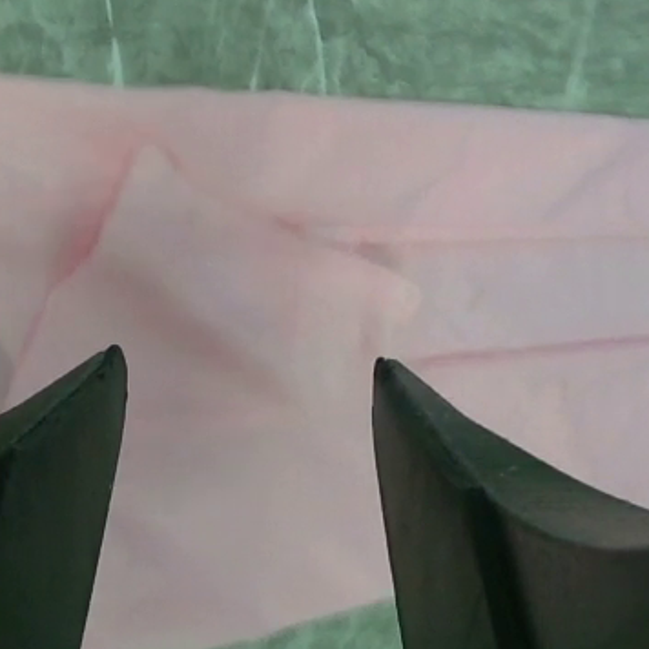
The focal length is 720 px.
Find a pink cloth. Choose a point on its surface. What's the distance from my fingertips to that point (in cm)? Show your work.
Where the fingertips would meet: pixel (248, 372), depth ≈ 14.9 cm
Pink cloth: pixel (556, 265), depth ≈ 42.0 cm
Forward = object depth - fingertip depth = 42.0 - 14.9 = 27.1 cm
Right of the fingertips ≈ 17.2 cm
Down from the fingertips ≈ -3.1 cm
Straight-line distance = √(forward² + right² + down²) = √(27.1² + 17.2² + (-3.1)²) = 32.2 cm
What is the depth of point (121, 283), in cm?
29.4
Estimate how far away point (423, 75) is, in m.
0.364
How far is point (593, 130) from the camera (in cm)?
42.8
